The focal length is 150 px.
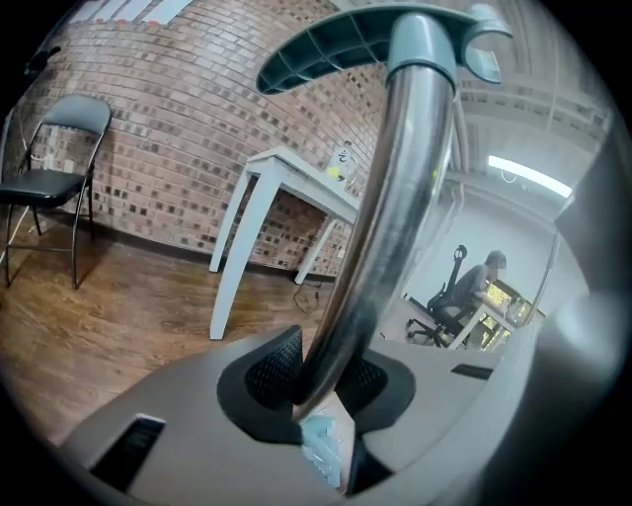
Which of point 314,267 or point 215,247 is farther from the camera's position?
point 314,267

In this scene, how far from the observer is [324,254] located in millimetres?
1480

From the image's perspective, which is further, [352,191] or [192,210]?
[352,191]

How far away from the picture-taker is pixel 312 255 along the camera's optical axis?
4.213 ft

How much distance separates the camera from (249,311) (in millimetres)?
781

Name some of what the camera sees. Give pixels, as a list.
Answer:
- dustpan (321, 445)

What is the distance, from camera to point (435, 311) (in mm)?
1359

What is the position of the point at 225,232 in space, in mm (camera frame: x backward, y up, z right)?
(-828, 96, -522)

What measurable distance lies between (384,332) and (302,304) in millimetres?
854

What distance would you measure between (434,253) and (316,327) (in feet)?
10.412

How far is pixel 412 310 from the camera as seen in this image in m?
2.239

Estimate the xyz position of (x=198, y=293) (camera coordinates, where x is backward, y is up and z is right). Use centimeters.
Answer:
(-69.3, -24.7, -62.4)

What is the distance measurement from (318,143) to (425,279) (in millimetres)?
3281

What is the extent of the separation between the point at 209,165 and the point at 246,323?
2.955 feet

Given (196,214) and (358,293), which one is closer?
(358,293)

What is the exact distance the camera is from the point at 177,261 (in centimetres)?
77.8

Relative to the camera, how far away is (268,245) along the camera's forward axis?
1120mm

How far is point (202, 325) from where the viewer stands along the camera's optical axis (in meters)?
0.548
